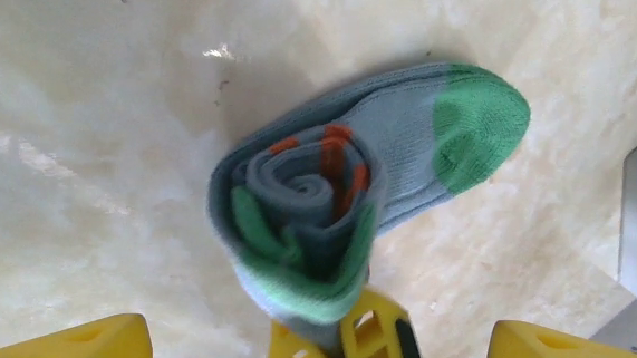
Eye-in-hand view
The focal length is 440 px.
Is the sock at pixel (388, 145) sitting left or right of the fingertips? right
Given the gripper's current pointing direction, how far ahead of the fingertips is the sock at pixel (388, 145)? 9 centimetres
